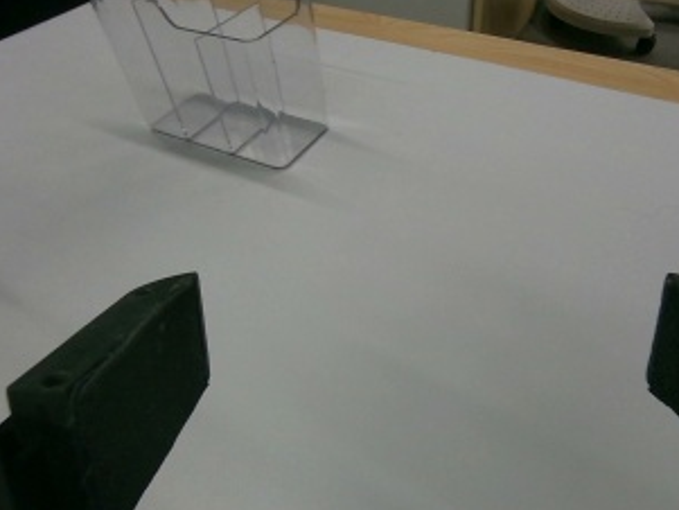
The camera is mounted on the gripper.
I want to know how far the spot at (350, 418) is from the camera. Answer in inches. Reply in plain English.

Looks like 8.0 in.

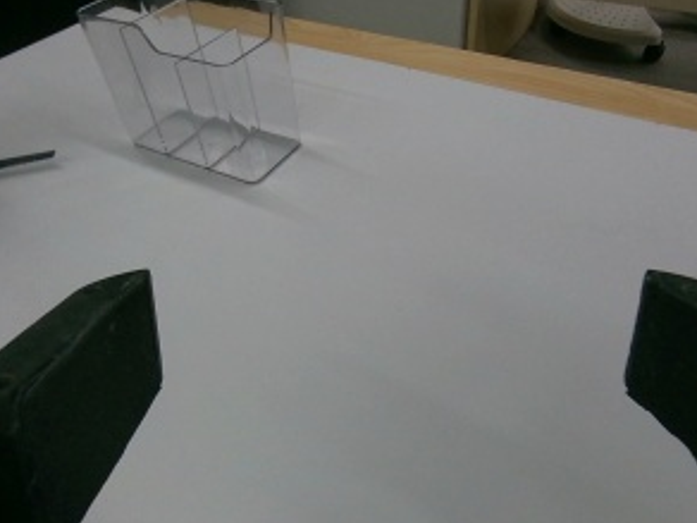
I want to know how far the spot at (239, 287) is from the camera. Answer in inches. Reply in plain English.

Looks like 11.3 in.

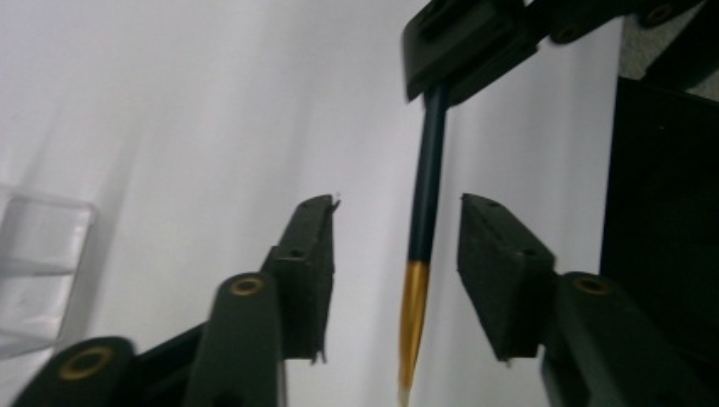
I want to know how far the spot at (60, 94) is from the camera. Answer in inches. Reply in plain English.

Looks like 9.5 in.

